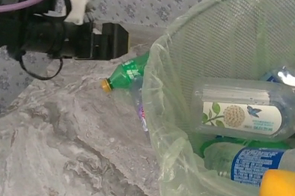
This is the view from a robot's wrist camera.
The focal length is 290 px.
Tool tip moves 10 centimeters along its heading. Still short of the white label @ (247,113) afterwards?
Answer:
yep
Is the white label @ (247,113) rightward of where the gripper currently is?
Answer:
yep
